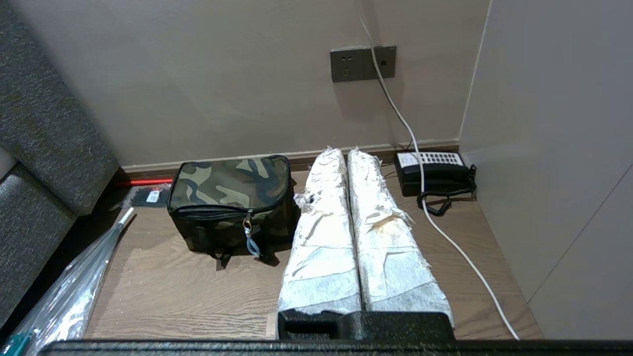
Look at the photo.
distance from camera to point (457, 133) (meters)	1.034
point (322, 59) camera depth (meters)	0.857
point (216, 111) depth from viewpoint (meters)	0.965
Euclidean point (457, 133)–point (67, 125) (meters)	1.150
